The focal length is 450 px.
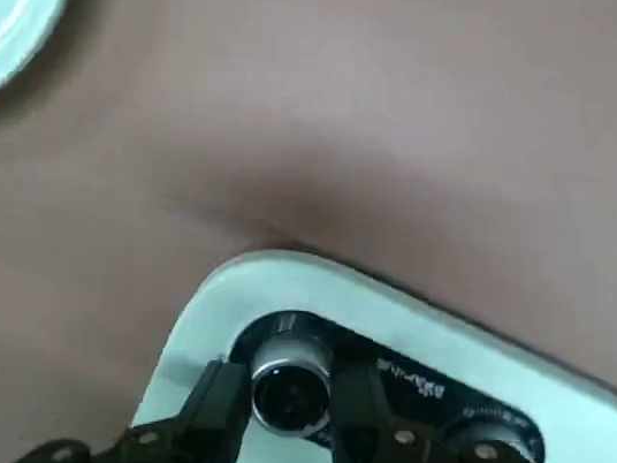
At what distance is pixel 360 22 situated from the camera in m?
0.195

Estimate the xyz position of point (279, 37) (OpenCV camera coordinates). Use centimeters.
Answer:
(-1.3, -8.5, 19.8)

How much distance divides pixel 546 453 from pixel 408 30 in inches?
7.33

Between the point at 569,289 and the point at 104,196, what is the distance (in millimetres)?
229

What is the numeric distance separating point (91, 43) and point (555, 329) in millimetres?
257

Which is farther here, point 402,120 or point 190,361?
point 402,120

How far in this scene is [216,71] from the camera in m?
0.202

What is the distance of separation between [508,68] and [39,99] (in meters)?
0.212

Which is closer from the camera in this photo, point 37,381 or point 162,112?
point 162,112

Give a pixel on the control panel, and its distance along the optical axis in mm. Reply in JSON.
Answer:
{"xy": [410, 385], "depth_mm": 171}

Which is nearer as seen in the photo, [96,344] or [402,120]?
[402,120]

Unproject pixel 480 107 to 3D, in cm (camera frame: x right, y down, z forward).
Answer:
(7.7, -5.5, 19.8)

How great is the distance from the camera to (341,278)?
0.165 meters

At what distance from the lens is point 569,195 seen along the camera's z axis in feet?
0.666

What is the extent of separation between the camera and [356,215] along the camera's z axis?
0.690ft

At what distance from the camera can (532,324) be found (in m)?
0.215

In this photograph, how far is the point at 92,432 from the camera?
0.239 m

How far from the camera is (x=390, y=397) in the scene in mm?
172
